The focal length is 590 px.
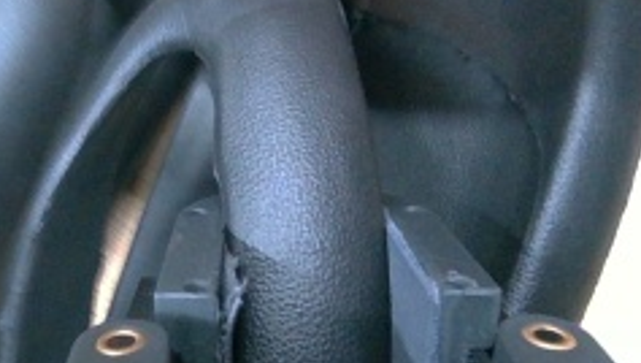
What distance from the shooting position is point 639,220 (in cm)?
15.1

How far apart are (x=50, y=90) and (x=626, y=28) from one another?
0.133m

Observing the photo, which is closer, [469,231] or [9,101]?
[469,231]

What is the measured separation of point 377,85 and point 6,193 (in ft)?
0.338

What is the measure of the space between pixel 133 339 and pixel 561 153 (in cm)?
7.0

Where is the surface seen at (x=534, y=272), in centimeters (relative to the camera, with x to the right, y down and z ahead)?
(3.3, 1.4, 9.5)

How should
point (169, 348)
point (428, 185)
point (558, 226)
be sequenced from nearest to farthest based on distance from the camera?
point (169, 348) < point (558, 226) < point (428, 185)

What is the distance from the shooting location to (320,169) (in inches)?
3.46

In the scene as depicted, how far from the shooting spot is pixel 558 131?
3.88 inches

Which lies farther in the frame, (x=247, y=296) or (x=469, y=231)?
(x=469, y=231)

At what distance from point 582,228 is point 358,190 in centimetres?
3.6

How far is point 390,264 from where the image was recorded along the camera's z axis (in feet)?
0.288

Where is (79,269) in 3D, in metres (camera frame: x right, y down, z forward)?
(-0.069, 0.025, 0.162)

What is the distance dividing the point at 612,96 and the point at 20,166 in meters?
0.139

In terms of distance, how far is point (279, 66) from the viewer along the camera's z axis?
9.5 centimetres

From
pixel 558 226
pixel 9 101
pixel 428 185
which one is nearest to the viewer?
pixel 558 226

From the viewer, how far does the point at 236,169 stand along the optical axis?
91 mm

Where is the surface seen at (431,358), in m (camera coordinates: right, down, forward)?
(0.014, 0.022, 0.074)

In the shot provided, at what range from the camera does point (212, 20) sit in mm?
114

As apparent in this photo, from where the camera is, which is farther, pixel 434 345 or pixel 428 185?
pixel 428 185

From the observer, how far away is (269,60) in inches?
3.77

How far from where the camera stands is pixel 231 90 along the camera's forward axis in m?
0.096

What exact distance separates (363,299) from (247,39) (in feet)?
0.158
